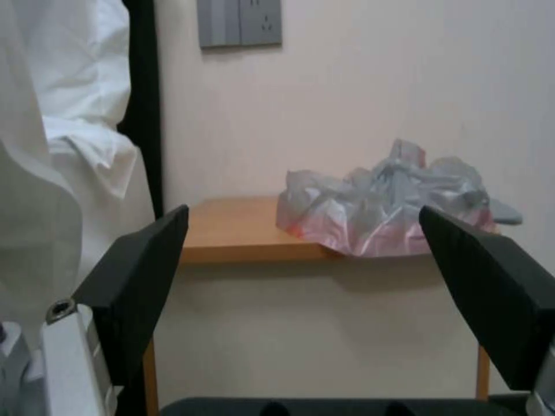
Operator: Of the surface at 337,353 and the surface at 141,217, which lies nearer to the camera? Answer in a sentence.
Robot: The nearer one is the surface at 337,353.
Operator: How far is the bag @ 376,208 away from the surface at 214,342? Answer in a sentence.
Robot: It's about 0.199 m.
Operator: Need depth of the bag @ 376,208 from the camera. Tell me briefly.
Robot: About 0.275 m from the camera.
